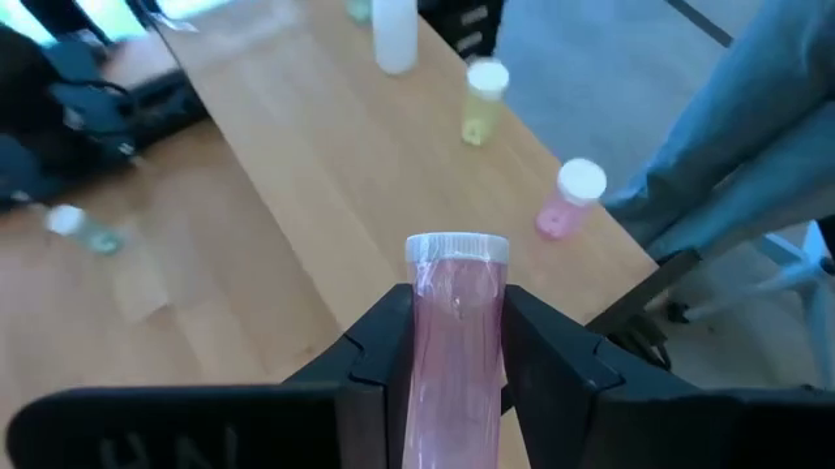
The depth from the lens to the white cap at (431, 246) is 11 cm.
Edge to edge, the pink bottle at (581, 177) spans 2 cm.
